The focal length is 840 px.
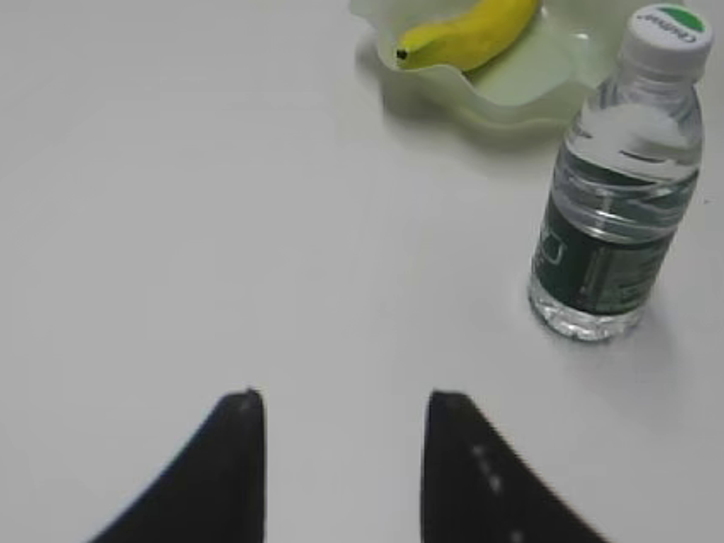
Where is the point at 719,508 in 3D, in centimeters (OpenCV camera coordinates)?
(15.5, 10.2, 38.0)

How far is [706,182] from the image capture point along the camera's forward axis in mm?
512

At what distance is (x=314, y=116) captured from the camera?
0.546 m

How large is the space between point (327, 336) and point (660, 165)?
0.180 metres

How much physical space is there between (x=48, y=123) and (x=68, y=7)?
5.42 inches

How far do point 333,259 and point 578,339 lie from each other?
13.6cm

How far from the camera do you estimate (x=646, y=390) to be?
0.417 m

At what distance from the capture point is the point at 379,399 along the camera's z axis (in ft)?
1.344

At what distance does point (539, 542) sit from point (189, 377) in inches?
13.75

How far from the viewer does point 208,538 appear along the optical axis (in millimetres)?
81

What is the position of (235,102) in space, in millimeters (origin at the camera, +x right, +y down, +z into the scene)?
(-84, -113, 553)

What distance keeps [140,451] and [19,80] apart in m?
0.308

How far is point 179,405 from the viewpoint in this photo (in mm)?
404

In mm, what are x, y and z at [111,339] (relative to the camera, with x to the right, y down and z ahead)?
(-129, 35, 428)

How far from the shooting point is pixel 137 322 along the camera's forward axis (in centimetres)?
43.5

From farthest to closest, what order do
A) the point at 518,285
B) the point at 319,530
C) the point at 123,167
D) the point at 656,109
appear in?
the point at 123,167 → the point at 518,285 → the point at 319,530 → the point at 656,109

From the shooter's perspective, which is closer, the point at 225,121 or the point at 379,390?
the point at 379,390

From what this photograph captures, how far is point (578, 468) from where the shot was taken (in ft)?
1.279

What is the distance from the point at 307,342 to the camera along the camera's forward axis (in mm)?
429

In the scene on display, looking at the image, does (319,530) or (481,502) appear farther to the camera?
(319,530)

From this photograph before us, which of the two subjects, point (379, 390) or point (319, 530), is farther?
point (379, 390)

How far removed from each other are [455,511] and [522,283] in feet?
1.211

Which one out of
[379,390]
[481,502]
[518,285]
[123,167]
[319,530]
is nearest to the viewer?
[481,502]
